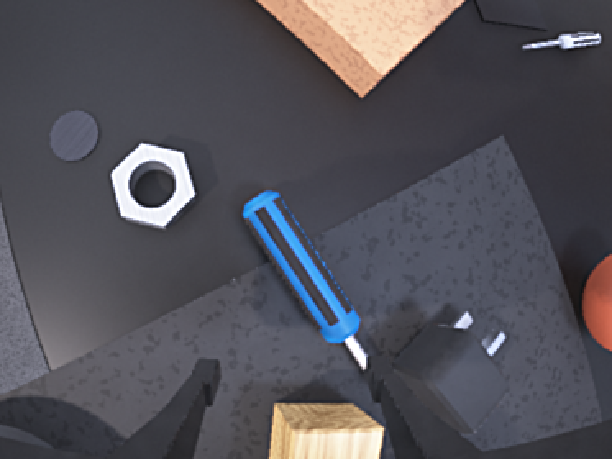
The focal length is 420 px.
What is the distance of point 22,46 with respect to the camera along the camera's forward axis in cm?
17.1

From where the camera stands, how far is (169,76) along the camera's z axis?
0.190 m

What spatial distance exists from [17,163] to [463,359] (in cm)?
22.4

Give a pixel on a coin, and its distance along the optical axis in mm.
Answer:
[74, 136], 174 mm

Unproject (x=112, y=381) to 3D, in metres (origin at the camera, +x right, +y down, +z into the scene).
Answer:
(-0.087, 0.069, 0.168)

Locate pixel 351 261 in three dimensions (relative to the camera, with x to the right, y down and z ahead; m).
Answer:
(0.022, 0.015, 0.203)

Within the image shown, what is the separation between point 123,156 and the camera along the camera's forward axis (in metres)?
0.181

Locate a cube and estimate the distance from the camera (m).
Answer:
[324, 438], 0.151 m

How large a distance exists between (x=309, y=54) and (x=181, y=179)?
98 mm

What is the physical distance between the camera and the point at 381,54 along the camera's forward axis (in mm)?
188

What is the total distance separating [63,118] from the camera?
0.567 ft

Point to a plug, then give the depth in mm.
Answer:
(455, 372), 167 mm

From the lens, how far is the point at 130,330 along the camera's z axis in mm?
174

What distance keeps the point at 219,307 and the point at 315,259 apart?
0.160 feet

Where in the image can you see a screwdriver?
[304, 269]

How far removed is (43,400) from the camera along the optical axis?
0.519 ft

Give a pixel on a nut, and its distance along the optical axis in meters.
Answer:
(141, 166), 0.171 meters

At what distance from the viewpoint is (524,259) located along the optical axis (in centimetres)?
23.1
